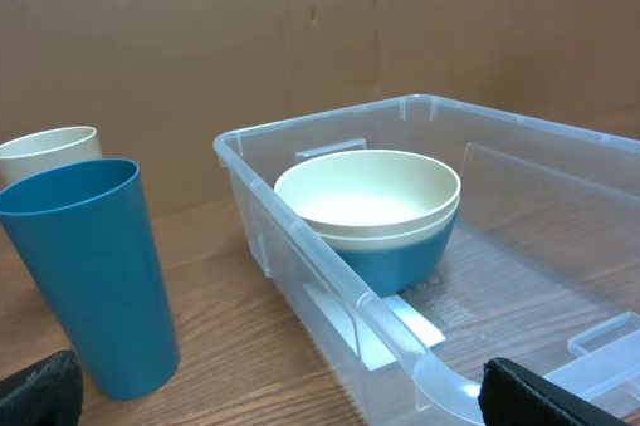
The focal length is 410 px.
Imagine wiping the image blank with a sideways stroke beginning at the right border. Does the dark blue tall cup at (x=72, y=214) vanish ahead of the centre point?

no

For a person standing where the camera is and facing the same way, which hand, left or right, is nearer to the dark blue tall cup?

left

If the container at (x=552, y=289) were pushed directly toward the centre of the photo, which way would it move in the image, left or right?

left

